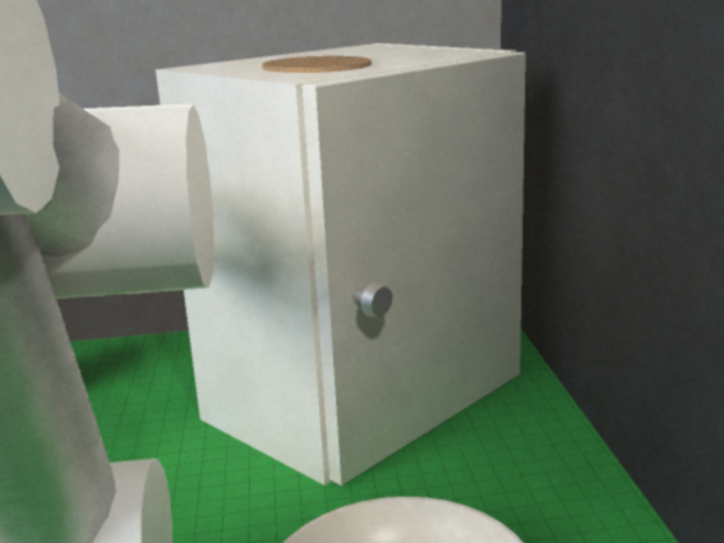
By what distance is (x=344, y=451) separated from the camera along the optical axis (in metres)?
0.703

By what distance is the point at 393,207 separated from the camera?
2.245 feet

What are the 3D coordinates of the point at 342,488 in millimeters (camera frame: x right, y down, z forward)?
(-16, 181, 710)

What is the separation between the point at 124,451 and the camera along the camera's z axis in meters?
0.787

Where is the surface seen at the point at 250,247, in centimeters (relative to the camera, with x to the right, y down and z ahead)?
(-9.0, -2.0, 69.7)

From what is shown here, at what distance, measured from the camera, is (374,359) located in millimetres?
707

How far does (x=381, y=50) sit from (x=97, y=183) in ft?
1.651

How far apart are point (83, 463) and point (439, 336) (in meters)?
0.400

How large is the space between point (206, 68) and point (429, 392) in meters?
0.344

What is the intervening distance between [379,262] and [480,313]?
6.37 inches

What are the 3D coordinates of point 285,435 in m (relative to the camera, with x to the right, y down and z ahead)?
(-0.066, 0.141, 0.738)

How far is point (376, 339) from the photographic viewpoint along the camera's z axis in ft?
2.304

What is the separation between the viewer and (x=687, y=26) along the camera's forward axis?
0.539 metres

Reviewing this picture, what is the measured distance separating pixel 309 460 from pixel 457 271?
0.211 meters

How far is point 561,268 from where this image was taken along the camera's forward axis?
32.74 inches

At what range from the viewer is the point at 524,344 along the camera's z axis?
37.58 inches

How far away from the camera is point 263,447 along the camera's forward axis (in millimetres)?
768
